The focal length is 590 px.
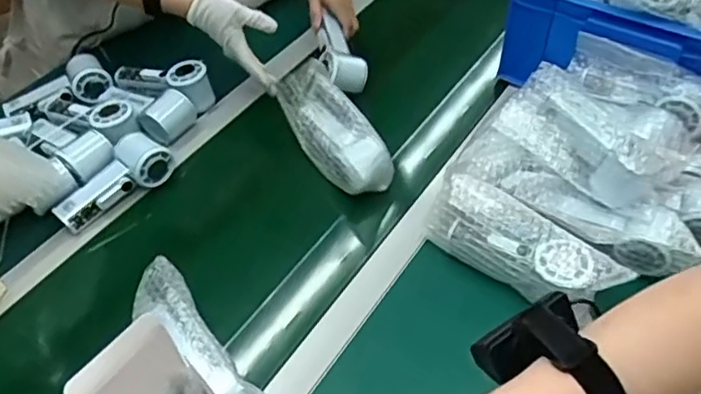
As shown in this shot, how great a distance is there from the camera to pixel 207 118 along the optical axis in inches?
34.12

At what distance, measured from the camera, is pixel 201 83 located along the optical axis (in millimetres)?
844

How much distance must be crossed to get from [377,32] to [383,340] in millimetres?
826

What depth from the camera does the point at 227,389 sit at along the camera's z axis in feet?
1.798

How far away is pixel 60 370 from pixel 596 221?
71.9 cm

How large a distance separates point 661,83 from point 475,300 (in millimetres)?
344

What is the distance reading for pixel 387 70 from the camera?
4.648ft

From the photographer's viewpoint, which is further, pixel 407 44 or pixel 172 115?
pixel 407 44

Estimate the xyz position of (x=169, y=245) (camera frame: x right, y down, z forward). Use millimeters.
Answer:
(-411, 111, 1351)

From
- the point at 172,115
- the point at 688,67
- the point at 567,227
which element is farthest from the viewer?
the point at 172,115

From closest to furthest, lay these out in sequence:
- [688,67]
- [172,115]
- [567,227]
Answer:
[567,227] < [688,67] < [172,115]

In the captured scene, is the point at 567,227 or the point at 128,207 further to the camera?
the point at 128,207

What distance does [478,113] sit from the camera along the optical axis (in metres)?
0.926

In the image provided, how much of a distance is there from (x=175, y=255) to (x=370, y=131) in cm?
78.3

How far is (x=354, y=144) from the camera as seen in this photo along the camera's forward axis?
2.385ft

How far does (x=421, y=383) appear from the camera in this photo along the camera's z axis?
0.715 meters

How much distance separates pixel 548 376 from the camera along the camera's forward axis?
345 millimetres

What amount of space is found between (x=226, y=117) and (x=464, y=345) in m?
0.473

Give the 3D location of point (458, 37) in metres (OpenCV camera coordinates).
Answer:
(0.234, -0.346, 1.287)

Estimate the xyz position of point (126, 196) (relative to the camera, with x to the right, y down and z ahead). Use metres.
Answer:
(-0.284, -0.001, 0.752)

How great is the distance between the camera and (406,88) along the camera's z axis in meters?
1.441

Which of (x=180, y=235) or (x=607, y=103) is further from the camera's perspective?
(x=180, y=235)

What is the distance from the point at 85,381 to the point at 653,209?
0.571 meters
